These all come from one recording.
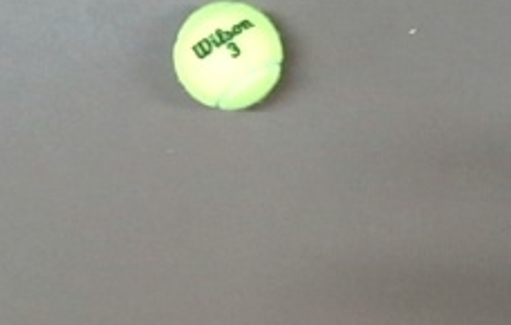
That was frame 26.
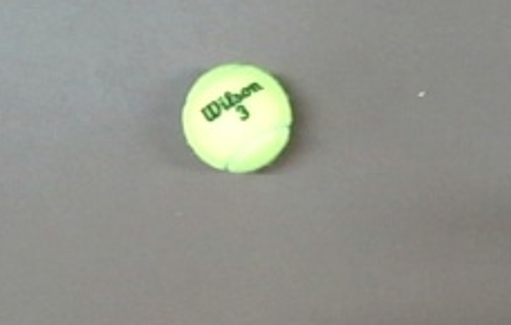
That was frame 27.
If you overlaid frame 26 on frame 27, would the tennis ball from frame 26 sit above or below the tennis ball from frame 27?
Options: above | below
above
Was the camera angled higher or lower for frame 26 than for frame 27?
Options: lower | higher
lower
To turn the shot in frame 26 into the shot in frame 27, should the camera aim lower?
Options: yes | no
no
